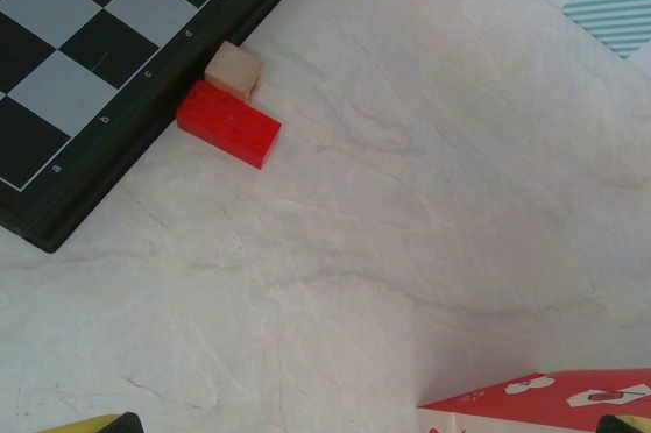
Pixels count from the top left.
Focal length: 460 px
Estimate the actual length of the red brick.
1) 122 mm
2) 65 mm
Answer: 2)
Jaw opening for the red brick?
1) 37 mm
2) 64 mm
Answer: 1)
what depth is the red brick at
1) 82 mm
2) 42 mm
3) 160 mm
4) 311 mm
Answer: 4)
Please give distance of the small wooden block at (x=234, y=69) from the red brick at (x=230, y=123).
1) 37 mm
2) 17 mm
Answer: 1)
